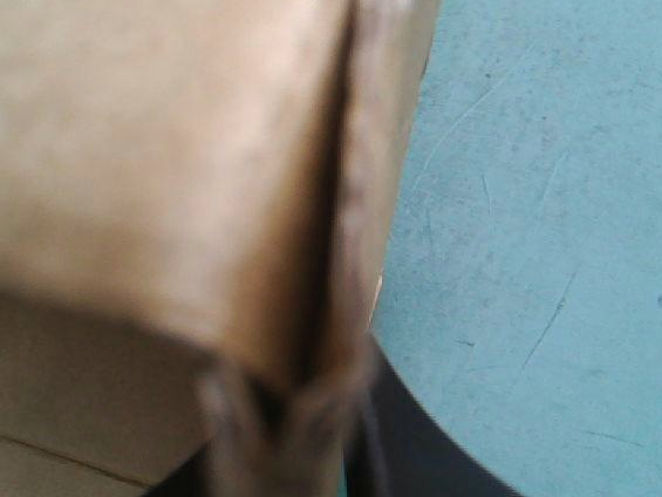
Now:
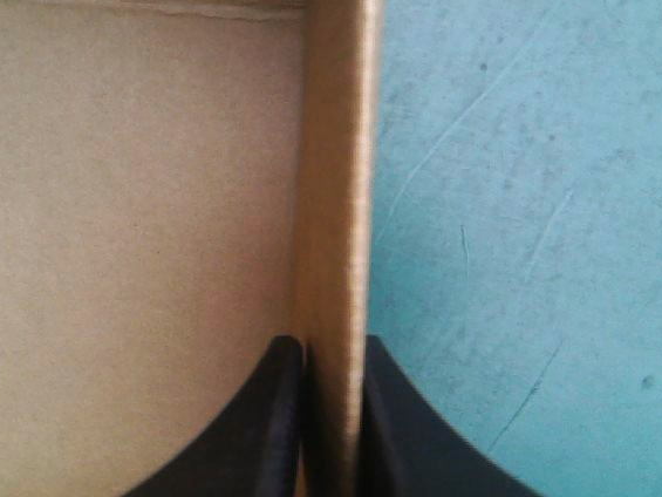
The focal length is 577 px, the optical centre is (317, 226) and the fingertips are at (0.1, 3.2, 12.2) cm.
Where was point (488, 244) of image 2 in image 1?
[504, 189]
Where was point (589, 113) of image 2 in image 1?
[570, 103]
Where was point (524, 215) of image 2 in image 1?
[531, 168]
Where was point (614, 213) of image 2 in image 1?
[603, 168]
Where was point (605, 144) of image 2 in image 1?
[585, 122]
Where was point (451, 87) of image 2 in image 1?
[466, 87]
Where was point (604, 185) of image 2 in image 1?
[590, 149]
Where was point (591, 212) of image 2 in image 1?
[584, 167]
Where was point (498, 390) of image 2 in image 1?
[528, 306]
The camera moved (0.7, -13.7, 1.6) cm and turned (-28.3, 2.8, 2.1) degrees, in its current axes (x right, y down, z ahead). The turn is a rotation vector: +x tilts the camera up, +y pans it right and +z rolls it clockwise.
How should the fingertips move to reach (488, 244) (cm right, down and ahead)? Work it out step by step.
Match in image 1: (504, 189)
Lens distortion: small
Corrected for the turn = (504, 189) rotated by (28.3, -2.8, -2.1) degrees = (495, -139)
Disparity in y = -139 - 244 = -383 px
Pixels from centre = -139 - 226 = -365 px
Depth = (focal length · move down - pixels from centre · move ahead) / disparity = (577 · (-13.7) - (-365) · 1.6) / (-383) = (-7904.9 - (-584)) / (-383) = -7320.9 / (-383) = 19.1 cm
Right of the camera = (x - centre x) · depth / focal length = (488 - 317) · 19.1 / 577 = 5.7 cm
Down from the camera = (y - centre y) · depth / focal length = (244 - 226) · 19.1 / 577 = 0.6 cm
From the fingertips = (right, down, depth) - fingertips = (5.7, 0.6, 19.1) - (0.1, 3.2, 12.2) = (5.6, -2.6, 6.9) cm
Is that point where the fingertips would close? no
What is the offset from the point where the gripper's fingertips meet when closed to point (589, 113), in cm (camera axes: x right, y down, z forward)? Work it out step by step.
Match in image 1: (570, 103)
Lens distortion: small
Corrected for the turn = (570, 103) rotated by (28.3, -2.8, -2.1) degrees = (591, -268)
Disparity in y = -268 - 113 = -381 px
Pixels from centre = -268 - 226 = -494 px
Depth = (focal length · move down - pixels from centre · move ahead) / disparity = (577 · (-13.7) - (-494) · 1.6) / (-381) = (-7904.9 - (-790.4)) / (-381) = -7114.5 / (-381) = 18.7 cm
Right of the camera = (x - centre x) · depth / focal length = (589 - 317) · 18.7 / 577 = 8.8 cm
Down from the camera = (y - centre y) · depth / focal length = (113 - 226) · 18.7 / 577 = -3.7 cm
From the fingertips = (right, down, depth) - fingertips = (8.8, -3.7, 18.7) - (0.1, 3.2, 12.2) = (8.7, -6.9, 6.5) cm
Is that point where the fingertips would close? no
